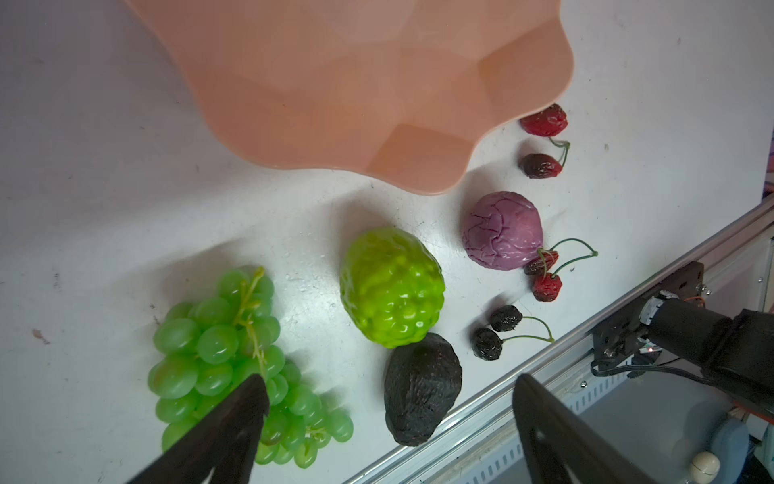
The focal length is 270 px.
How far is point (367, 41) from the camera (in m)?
0.176
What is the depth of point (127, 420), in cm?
18.5
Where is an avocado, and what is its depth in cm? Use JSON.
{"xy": [423, 378], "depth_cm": 20.1}
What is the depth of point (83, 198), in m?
0.150
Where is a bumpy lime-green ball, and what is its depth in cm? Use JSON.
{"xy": [393, 286], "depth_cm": 15.6}
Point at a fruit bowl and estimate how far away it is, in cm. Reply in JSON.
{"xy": [372, 88], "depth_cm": 17.3}
